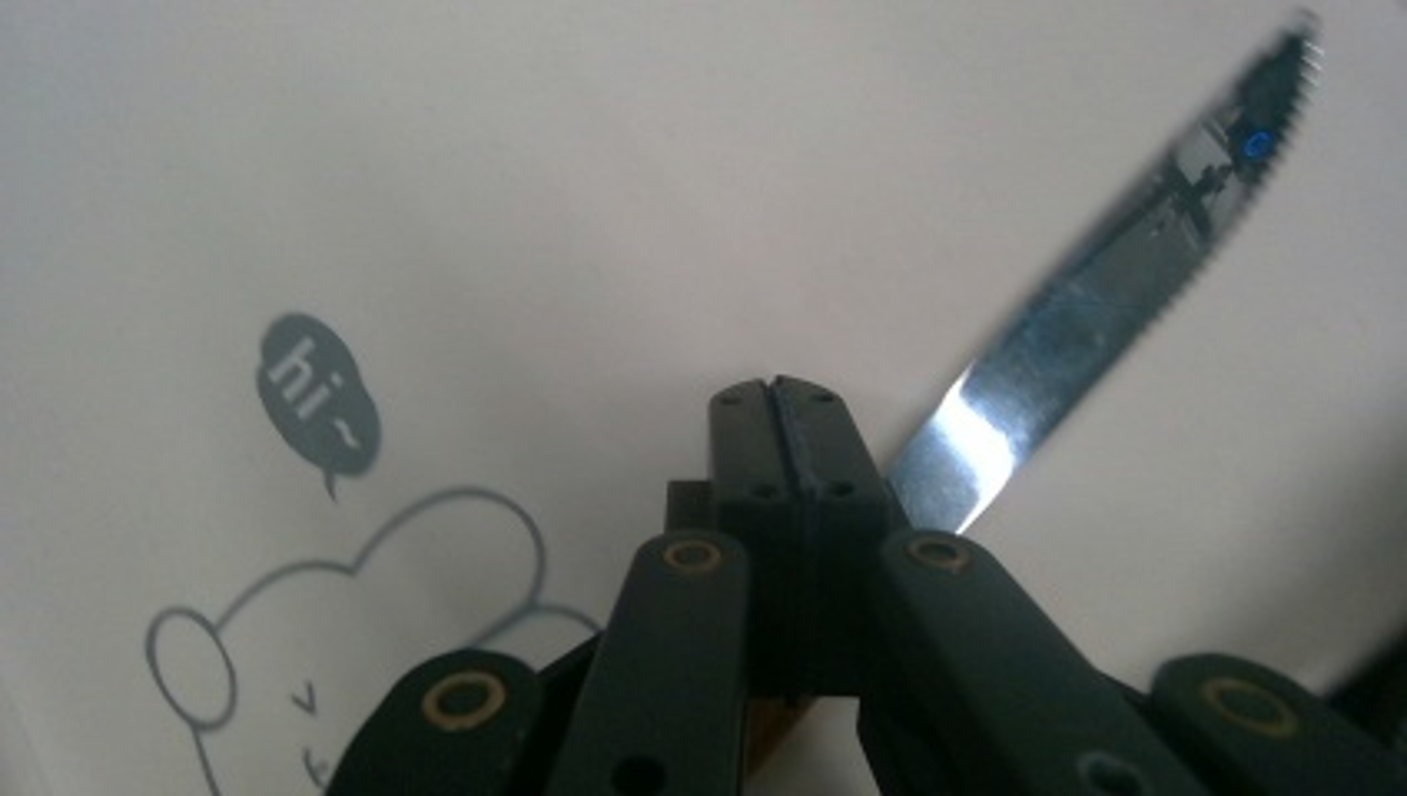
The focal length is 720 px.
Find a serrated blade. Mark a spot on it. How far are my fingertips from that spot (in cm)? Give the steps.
Where the fingertips would meet: at (759, 439), depth ≈ 11.2 cm
Serrated blade: at (1096, 306), depth ≈ 11.0 cm
Ahead = object depth - fingertip depth = 11.0 - 11.2 = -0.2 cm
Right of the fingertips ≈ 5.2 cm
Down from the fingertips ≈ -2.0 cm
Distance = √(ahead² + right² + down²) = √((-0.2)² + 5.2² + (-2.0)²) = 5.6 cm
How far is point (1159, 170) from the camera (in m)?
0.11
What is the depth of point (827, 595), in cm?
7.8
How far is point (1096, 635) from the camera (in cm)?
10.5
